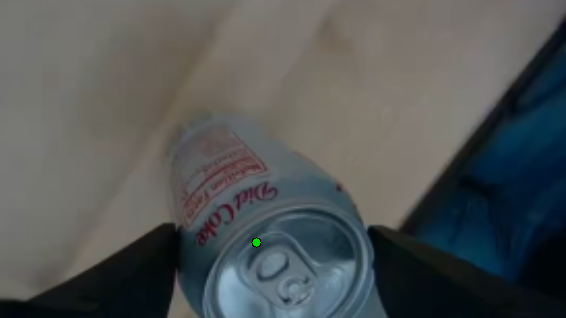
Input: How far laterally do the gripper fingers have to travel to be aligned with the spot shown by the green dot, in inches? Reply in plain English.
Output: Laterally, the spot shown by the green dot lies away from the gripper tips by 0.3 inches left.
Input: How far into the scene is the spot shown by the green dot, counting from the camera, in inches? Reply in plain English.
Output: Along the camera's viewing axis, the spot shown by the green dot is 3.8 inches out.
